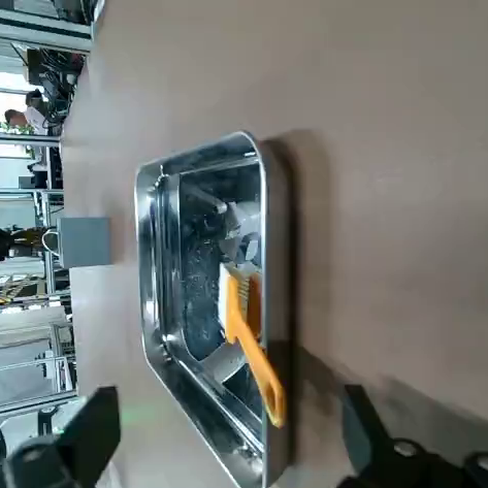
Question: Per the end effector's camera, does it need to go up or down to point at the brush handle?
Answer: Down.

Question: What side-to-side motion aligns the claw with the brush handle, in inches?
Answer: Right: 0.6 inches.

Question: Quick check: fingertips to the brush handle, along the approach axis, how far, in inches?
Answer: 0.7 inches.

